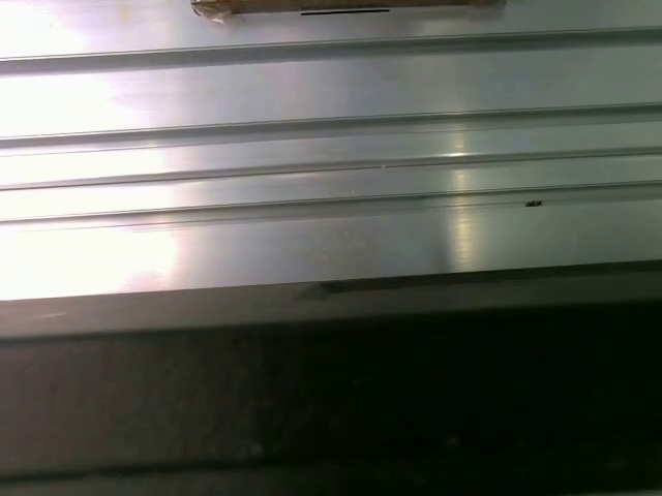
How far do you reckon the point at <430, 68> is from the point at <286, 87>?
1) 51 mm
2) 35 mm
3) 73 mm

3)

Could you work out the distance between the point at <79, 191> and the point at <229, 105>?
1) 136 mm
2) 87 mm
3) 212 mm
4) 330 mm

2)

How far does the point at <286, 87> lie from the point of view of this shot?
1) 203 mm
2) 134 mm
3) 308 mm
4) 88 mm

1)

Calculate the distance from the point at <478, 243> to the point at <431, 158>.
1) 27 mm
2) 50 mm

2)

